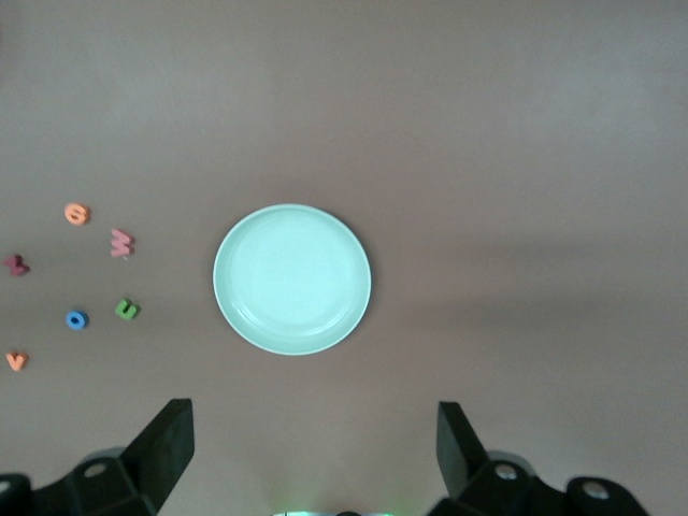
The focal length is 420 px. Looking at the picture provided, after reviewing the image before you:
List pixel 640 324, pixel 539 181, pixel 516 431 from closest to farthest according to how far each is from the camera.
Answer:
pixel 539 181, pixel 640 324, pixel 516 431

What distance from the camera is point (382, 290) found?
54.9 centimetres

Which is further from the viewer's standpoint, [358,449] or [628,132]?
[358,449]

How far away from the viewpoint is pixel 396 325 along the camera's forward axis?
22.11 inches

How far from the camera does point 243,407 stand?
23.62 inches

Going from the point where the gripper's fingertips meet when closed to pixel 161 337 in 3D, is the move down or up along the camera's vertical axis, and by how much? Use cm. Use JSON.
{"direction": "down", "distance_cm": 4.7}

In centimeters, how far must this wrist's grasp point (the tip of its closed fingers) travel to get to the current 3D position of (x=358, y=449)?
50.3

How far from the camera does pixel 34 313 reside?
1.861 ft

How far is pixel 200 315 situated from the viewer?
564mm

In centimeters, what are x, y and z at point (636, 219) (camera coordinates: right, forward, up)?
(36.6, 52.0, 5.0)

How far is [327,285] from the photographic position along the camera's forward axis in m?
0.544

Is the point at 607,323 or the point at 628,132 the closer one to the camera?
the point at 628,132

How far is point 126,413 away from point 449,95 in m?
0.623

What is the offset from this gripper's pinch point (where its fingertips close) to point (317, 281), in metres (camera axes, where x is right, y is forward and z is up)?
(-0.027, 0.379, 0.032)

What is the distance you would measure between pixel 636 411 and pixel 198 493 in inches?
26.15

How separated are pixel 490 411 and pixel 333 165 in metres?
0.409

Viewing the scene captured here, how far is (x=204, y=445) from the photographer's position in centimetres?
61.8

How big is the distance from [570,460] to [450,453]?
0.616m

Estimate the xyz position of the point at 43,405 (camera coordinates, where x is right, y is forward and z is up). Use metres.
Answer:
(-0.445, 0.605, -0.215)

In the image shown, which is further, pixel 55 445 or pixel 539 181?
pixel 55 445

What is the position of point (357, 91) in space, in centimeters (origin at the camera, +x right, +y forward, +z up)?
(1.3, 48.7, 19.7)

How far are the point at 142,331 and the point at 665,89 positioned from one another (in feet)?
2.377

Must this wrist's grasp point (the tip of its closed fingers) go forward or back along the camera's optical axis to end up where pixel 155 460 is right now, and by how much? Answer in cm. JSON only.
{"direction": "back", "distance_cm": 4.4}

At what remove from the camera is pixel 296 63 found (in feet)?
1.577

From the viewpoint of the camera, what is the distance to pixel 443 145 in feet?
1.645

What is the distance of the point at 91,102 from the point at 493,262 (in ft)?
1.754

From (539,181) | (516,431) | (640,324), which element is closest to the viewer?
(539,181)
